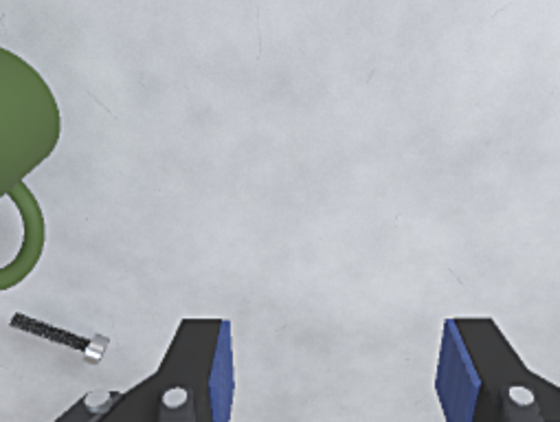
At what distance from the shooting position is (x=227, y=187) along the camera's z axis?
286 millimetres

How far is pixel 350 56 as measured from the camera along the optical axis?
0.804 feet

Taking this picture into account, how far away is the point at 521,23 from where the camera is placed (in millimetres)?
231

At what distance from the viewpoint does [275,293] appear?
1.051 ft

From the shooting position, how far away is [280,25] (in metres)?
0.24

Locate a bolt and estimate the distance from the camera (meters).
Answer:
[64, 337], 0.336 meters

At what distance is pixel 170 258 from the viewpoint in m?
0.31

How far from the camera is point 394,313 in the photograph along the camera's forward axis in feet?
1.05
